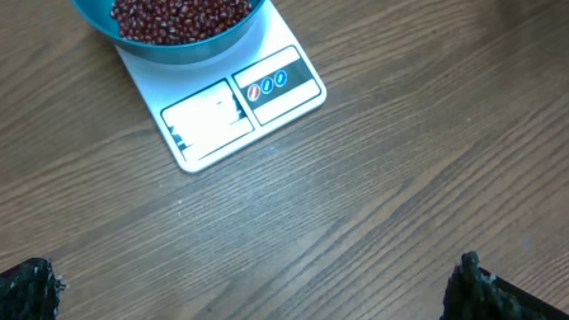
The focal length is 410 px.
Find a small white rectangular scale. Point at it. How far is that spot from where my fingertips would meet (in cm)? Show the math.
Where the fingertips would meet: pixel (254, 282), depth ≈ 9.5 cm
Small white rectangular scale: pixel (221, 99), depth ≈ 37.4 cm
Ahead = object depth - fingertip depth = 37.4 - 9.5 = 27.9 cm
Right of the fingertips ≈ -3.2 cm
Down from the fingertips ≈ -6.7 cm
Distance = √(ahead² + right² + down²) = √(27.9² + (-3.2)² + (-6.7)²) = 28.9 cm
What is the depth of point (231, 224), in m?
0.360
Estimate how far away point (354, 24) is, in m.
0.427
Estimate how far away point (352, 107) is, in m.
0.399
